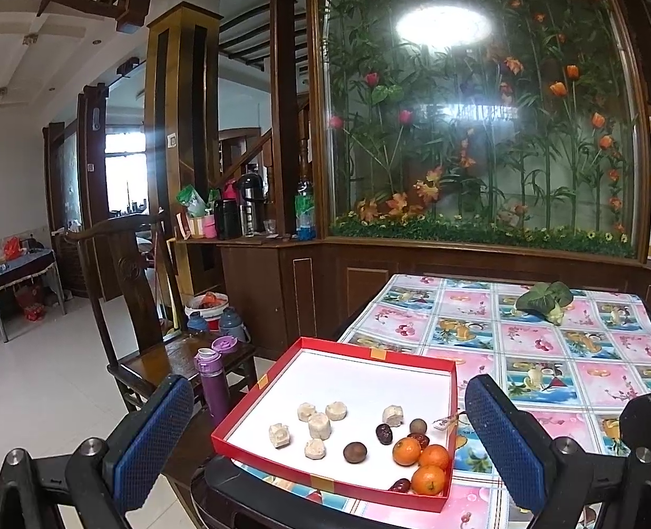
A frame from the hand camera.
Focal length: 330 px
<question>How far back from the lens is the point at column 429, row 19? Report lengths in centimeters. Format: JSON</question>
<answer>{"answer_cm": 129.9}</answer>
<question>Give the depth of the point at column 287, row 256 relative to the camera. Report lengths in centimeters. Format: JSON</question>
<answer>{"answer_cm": 173.6}</answer>
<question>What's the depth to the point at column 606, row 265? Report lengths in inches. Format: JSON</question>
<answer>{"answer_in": 45.4}</answer>
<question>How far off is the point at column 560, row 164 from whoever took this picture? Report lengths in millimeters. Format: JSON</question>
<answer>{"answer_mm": 1258}</answer>
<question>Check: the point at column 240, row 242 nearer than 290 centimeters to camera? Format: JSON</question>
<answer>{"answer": true}</answer>
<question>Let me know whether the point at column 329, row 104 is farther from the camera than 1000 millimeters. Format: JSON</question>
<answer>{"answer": true}</answer>
